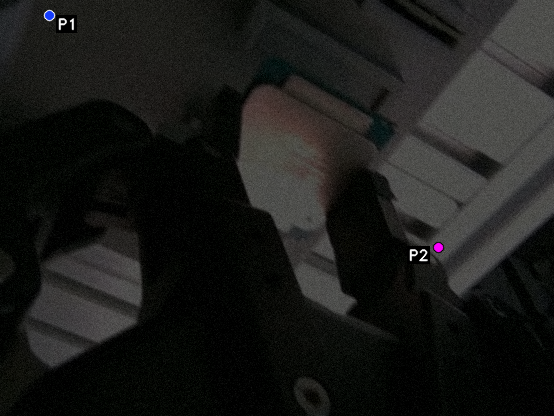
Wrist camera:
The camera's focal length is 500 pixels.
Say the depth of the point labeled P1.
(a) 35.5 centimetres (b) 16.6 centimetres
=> b
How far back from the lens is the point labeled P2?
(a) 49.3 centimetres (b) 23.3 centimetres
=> b
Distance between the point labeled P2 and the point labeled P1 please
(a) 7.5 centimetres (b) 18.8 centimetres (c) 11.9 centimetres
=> b
